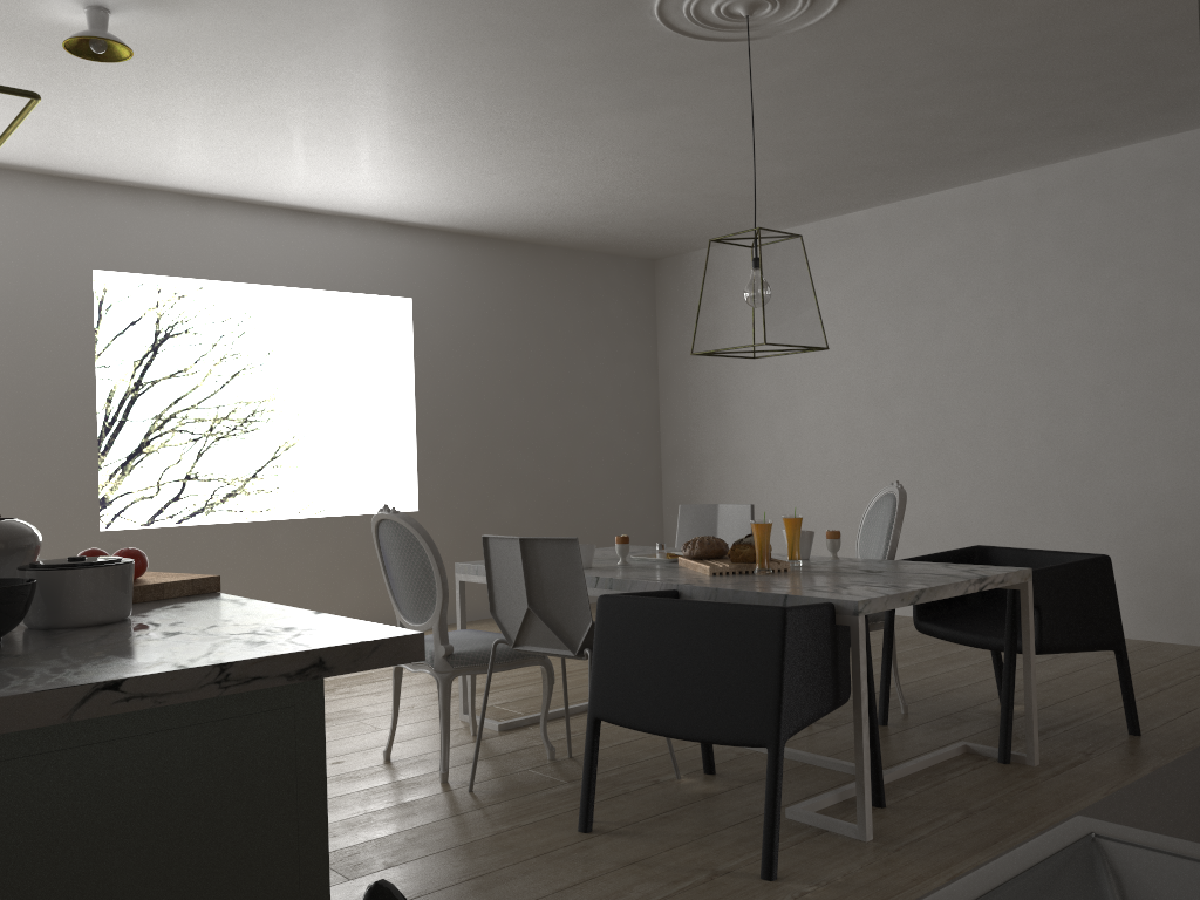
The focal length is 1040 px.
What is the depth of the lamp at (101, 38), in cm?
319.0
